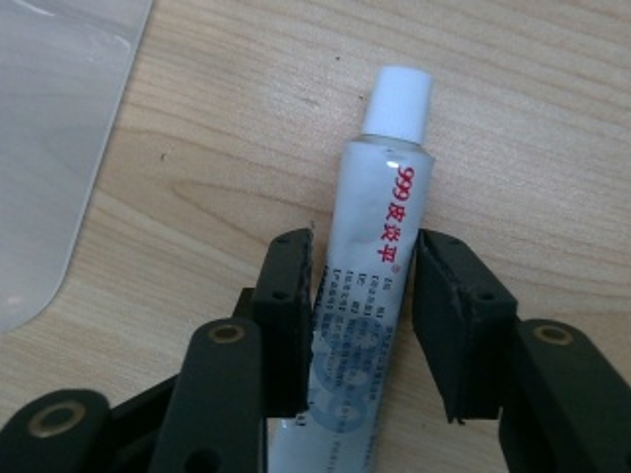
1. How far from the tube located at <373, 257> is the point at <125, 418>?
[A] 5.7 centimetres
[B] 8.1 centimetres
A
2. how far away is the tube located at <373, 257> from the camera in this shot
[A] 9.7 centimetres
[B] 16.4 centimetres
A
3. For this image, determine the depth of the point at <133, 205>.
[A] 5.6 centimetres
[B] 12.0 centimetres
[C] 25.6 centimetres
[D] 54.6 centimetres
B
4. For this image, determine the depth of the point at <490, 387>.
[A] 7.3 centimetres
[B] 3.3 centimetres
A
5. Where along the depth axis is the point at <397, 85>, counting from the camera?
[A] 9.8 centimetres
[B] 17.9 centimetres
[C] 5.4 centimetres
A
6. What is the Euclidean distance between the point at <397, 85> and the point at <560, 365>?
[A] 6.7 centimetres
[B] 4.6 centimetres
A
7. How far does the camera sit from the point at <560, 365>?
[A] 5.9 centimetres
[B] 10.1 centimetres
A
8. Would you say the point at <125, 418> is behind the point at <357, 138>, depth-wise, from the camera's view?
[A] No
[B] Yes
A
